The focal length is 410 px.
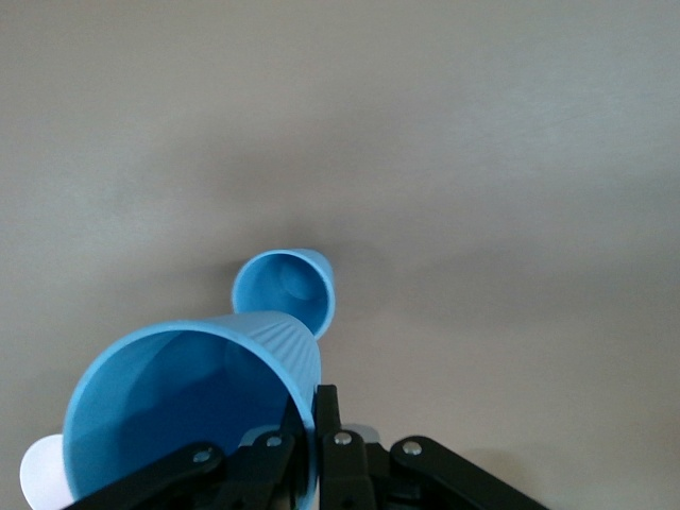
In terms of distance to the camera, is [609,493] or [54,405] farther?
[54,405]

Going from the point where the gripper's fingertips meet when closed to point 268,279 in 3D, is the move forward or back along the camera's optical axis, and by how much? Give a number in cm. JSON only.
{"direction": "forward", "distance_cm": 25.2}

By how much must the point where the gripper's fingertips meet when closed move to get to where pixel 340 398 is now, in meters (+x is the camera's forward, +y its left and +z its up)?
(0.293, -0.008, -0.099)

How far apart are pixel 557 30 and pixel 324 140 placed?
9.25 inches

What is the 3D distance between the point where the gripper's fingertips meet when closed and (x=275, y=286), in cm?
26.7

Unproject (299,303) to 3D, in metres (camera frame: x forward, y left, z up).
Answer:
(0.429, 0.045, -0.049)

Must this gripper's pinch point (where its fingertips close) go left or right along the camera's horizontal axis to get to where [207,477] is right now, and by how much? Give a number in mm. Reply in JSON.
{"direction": "left", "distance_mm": 24}

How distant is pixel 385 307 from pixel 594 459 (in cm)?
28.0

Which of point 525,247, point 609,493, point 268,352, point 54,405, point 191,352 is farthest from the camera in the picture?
point 54,405

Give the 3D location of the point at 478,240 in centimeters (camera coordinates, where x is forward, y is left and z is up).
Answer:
(41.1, -13.6, 1.6)

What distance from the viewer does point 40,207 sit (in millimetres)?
454

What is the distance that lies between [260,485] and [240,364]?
138 mm

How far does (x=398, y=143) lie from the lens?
40.2 cm

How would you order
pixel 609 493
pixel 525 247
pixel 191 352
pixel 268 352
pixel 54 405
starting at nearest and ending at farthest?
pixel 268 352, pixel 191 352, pixel 525 247, pixel 609 493, pixel 54 405

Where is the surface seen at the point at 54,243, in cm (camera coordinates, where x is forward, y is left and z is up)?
(46.0, 32.5, 1.4)

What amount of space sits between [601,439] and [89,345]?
582 mm

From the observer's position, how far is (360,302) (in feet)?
1.426

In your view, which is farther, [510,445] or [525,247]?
[510,445]

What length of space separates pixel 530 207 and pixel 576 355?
0.162 m

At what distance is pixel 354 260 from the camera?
427mm

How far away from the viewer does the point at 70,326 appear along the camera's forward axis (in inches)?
18.80

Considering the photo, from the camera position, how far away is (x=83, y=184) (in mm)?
444

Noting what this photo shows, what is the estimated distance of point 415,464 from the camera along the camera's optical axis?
103 millimetres

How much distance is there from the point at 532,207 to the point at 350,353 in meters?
0.239

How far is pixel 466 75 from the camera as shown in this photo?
1.262 feet

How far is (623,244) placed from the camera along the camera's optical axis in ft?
1.302

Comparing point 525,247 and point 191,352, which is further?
point 525,247
